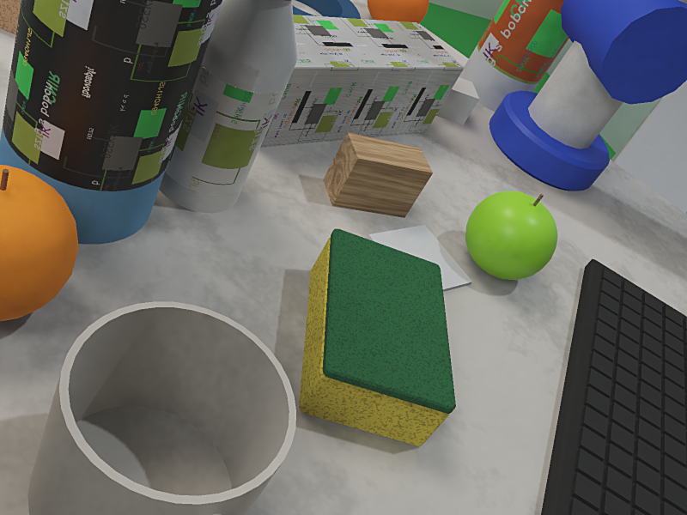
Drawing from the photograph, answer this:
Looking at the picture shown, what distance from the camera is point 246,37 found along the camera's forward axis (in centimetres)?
39.2

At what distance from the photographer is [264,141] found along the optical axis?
0.54 metres

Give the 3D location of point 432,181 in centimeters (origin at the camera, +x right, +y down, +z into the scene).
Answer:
(7.4, -6.3, 61.2)

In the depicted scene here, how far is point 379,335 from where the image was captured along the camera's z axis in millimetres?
394

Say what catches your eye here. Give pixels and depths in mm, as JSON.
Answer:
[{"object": "box", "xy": [361, 81], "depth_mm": 556}, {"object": "block", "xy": [376, 176], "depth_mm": 517}, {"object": "sponge", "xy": [376, 341], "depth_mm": 389}, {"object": "cube", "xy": [459, 102], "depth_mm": 695}]

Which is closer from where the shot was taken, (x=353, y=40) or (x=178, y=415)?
(x=178, y=415)

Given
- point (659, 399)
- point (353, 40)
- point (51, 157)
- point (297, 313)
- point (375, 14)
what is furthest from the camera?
point (375, 14)

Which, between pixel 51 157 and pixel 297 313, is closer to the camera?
pixel 51 157

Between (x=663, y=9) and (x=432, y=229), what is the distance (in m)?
0.26

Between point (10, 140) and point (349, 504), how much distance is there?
0.25 metres

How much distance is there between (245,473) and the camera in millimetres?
320

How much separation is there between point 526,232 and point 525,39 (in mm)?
290

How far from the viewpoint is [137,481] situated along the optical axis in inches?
12.49

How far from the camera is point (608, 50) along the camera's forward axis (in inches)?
23.89

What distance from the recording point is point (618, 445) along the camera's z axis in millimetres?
447

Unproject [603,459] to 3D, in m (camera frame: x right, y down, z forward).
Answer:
(0.153, 0.119, 0.432)

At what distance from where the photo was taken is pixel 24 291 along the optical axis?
31.9 centimetres

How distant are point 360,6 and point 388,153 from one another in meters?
0.36
